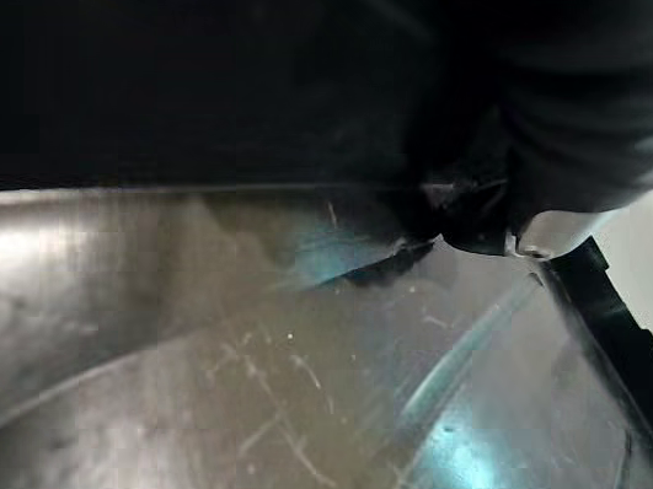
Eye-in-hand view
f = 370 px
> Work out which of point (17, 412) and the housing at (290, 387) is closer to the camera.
point (17, 412)
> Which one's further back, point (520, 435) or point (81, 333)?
point (520, 435)
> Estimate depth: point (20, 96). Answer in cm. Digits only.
6.8
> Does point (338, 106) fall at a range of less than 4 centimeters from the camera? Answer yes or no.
no
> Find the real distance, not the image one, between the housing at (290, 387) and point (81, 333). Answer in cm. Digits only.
5.1
